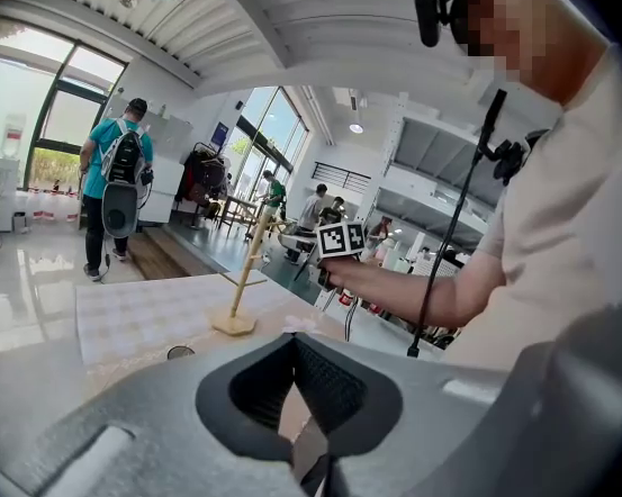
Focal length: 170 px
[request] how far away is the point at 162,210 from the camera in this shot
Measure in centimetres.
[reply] That's 211.3 centimetres.
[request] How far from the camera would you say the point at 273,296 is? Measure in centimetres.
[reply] That's 73.2 centimetres.
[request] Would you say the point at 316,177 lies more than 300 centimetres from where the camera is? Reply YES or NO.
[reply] YES
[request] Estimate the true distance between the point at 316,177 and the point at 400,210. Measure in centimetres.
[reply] Around 574.6 centimetres.
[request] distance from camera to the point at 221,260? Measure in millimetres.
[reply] About 2014 millimetres from the camera.
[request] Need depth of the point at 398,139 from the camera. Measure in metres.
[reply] It's 0.934 metres away.
